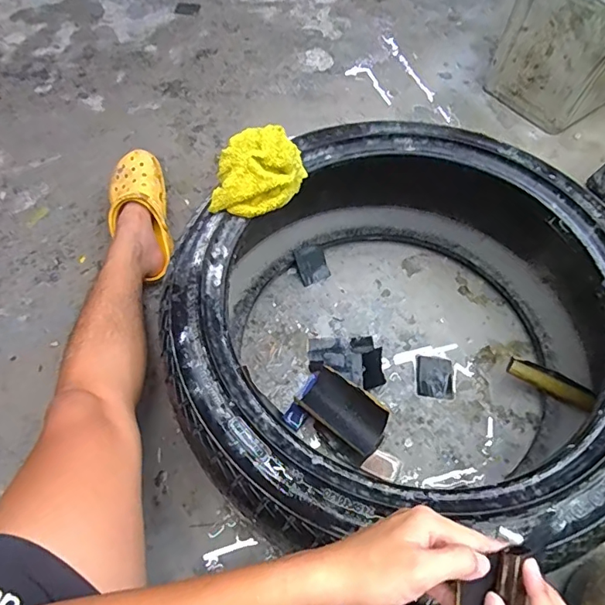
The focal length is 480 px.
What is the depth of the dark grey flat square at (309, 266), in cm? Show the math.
Opposite edges: (301, 247), (313, 284)
Actual size ≈ 7.5 cm
Apparent size = √((313 - 301)² + (284 - 247)²) = 39 px
Distance = focal length × actual size / apparent size = 480 × 7.5 / 39 = 92.3 cm
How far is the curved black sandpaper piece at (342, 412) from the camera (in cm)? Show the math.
Opposite edges: (312, 383), (382, 439)
Actual size ≈ 14.1 cm
Apparent size = √((382 - 312)² + (439 - 383)²) = 90 px
Distance = focal length × actual size / apparent size = 480 × 14.1 / 90 = 75.2 cm
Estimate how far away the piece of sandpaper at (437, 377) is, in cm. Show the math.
Opposite edges: (434, 356), (434, 398)
Actual size ≈ 7.2 cm
Apparent size = 398 - 356 = 42 px
Distance = focal length × actual size / apparent size = 480 × 7.2 / 42 = 82.3 cm
